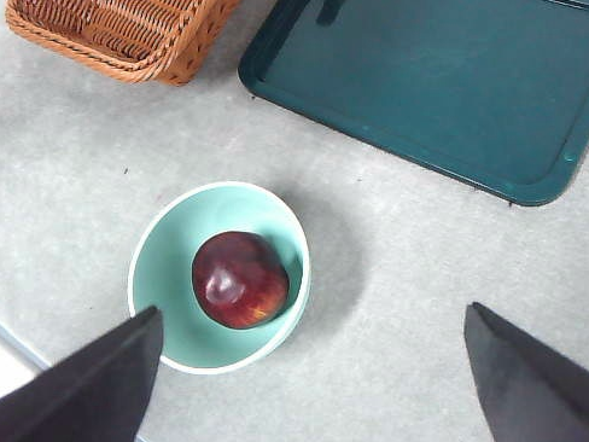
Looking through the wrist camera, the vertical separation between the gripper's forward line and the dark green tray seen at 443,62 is 1.5 cm up.
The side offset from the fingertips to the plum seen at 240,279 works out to 4.5 cm to the left.
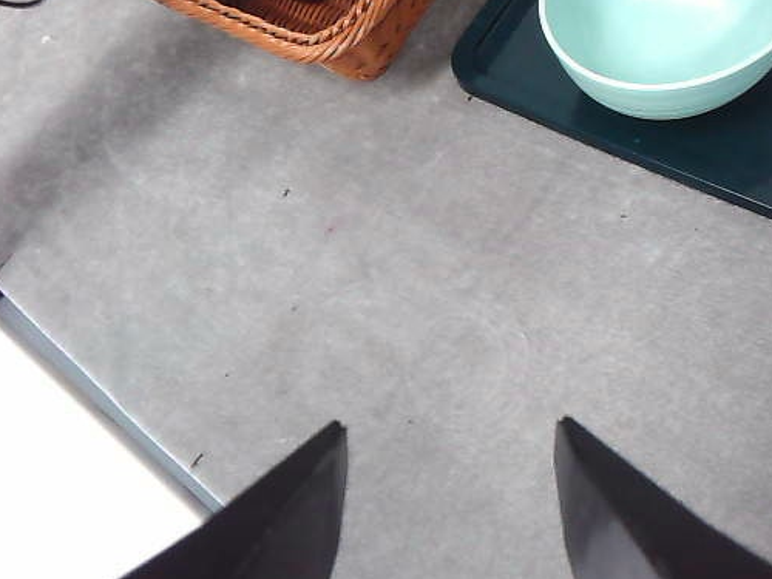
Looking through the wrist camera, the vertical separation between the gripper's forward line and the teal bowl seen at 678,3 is 7.2 cm up.
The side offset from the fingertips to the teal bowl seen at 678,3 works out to 12.1 cm to the right.
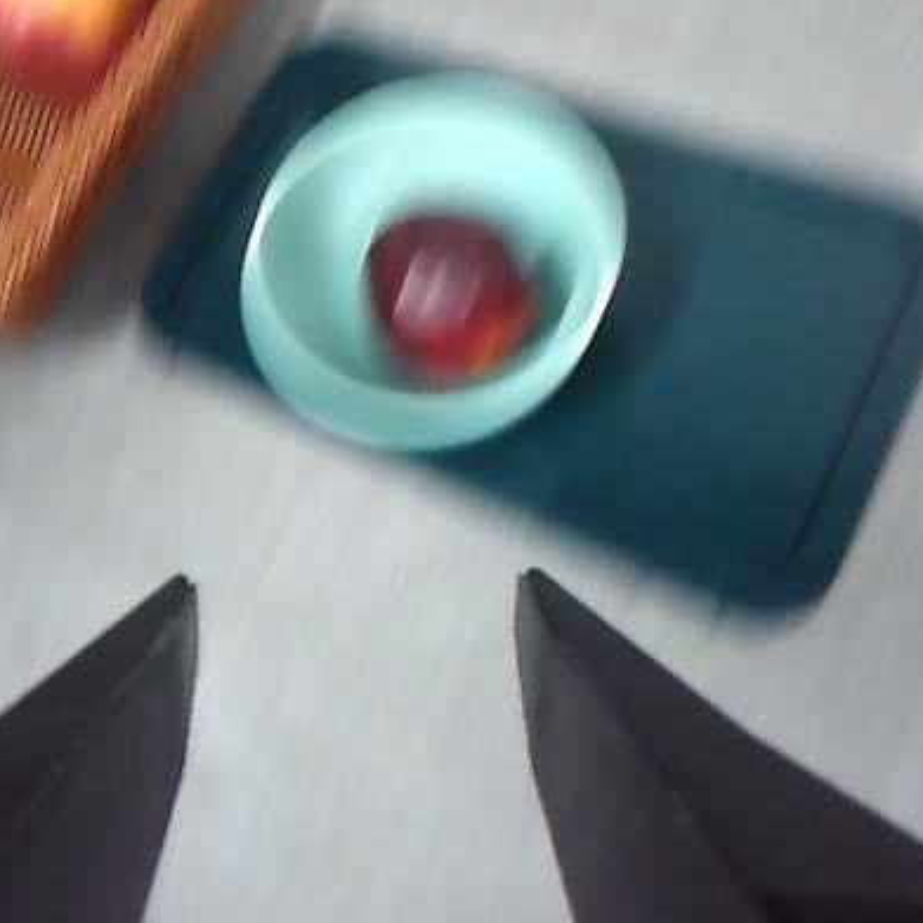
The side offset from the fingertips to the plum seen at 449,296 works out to 3.0 cm to the right.
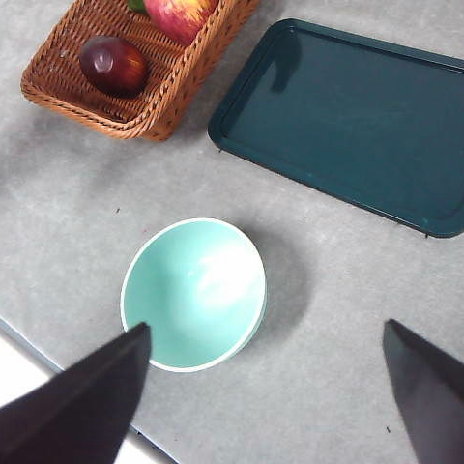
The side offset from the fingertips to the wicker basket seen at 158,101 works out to 10.1 cm to the left.
